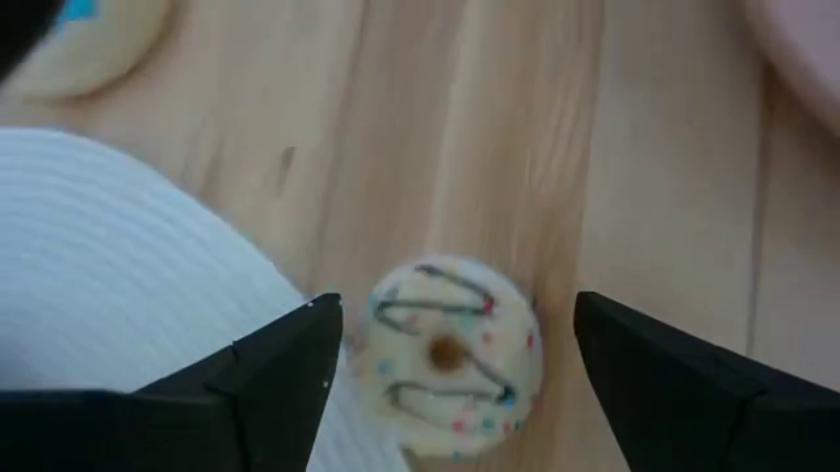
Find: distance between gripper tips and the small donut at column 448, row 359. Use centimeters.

1.4 centimeters

